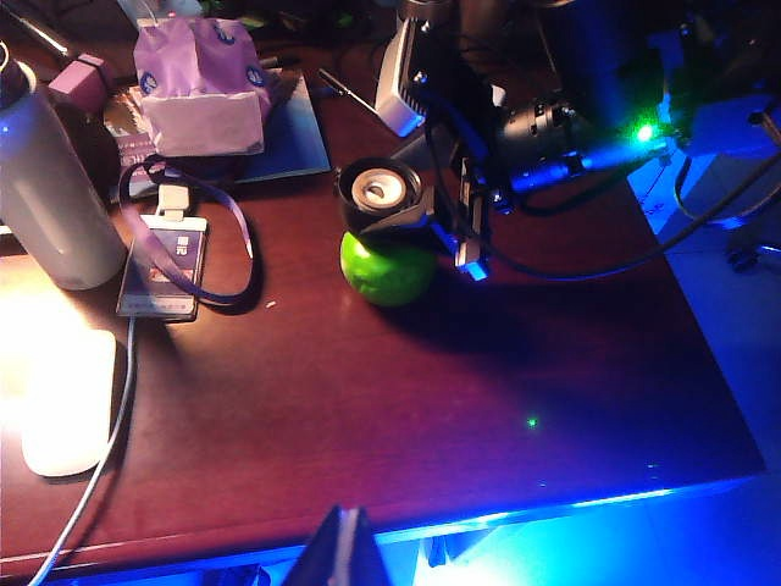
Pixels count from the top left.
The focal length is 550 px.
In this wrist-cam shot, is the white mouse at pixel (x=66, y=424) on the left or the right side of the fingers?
Left.
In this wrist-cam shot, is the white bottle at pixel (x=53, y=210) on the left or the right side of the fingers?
Left.
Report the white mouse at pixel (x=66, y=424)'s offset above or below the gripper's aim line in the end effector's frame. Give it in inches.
7.7 inches down.
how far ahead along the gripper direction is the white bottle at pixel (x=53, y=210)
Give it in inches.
12.0 inches.
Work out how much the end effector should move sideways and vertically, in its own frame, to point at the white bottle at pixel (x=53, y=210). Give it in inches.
9.4 inches left, 2.3 inches down.
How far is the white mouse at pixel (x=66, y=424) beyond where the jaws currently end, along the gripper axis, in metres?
0.237 metres.
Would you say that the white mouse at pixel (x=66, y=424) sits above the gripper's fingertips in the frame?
Yes.
